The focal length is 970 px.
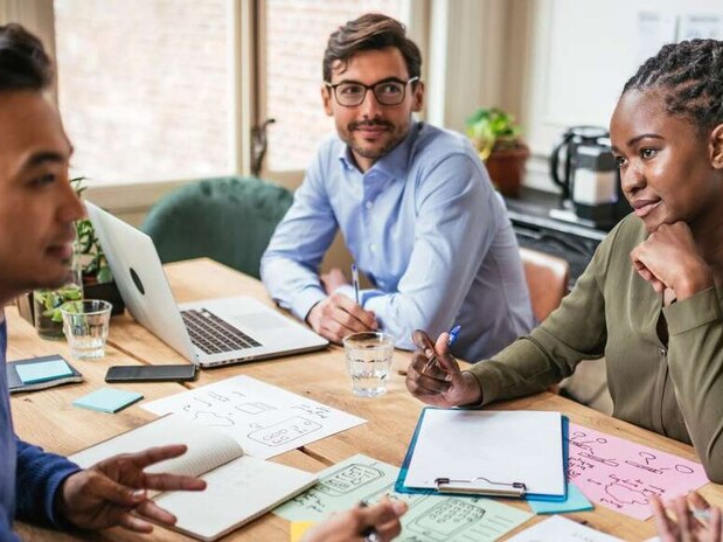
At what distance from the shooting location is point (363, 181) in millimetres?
2432

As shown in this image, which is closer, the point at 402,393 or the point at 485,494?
the point at 485,494

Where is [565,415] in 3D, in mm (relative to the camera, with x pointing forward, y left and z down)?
(1569, -336, 237)

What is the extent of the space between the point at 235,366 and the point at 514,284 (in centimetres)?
83

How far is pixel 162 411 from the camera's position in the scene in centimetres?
161

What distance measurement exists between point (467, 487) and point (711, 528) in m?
0.33

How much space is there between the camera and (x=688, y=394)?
1.37 m

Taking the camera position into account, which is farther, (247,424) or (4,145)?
(247,424)

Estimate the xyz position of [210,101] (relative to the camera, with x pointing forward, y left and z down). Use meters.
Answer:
(3.52, 0.54, -0.61)

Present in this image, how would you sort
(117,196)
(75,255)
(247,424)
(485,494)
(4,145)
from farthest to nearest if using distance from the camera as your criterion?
(117,196)
(75,255)
(247,424)
(485,494)
(4,145)

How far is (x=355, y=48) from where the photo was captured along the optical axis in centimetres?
232

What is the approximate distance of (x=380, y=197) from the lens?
243cm

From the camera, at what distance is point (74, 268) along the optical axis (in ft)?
6.82

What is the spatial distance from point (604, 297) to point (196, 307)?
36.6 inches

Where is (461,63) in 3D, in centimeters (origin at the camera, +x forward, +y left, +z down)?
(388, -41, -84)

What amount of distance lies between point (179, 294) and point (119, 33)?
1.33 metres

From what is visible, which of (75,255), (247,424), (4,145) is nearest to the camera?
(4,145)

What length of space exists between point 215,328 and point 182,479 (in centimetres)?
79

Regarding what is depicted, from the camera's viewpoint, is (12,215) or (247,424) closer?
(12,215)

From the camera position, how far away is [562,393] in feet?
6.68

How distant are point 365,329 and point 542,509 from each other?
32.3 inches

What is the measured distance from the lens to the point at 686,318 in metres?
1.37

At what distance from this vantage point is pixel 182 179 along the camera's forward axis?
3445 millimetres
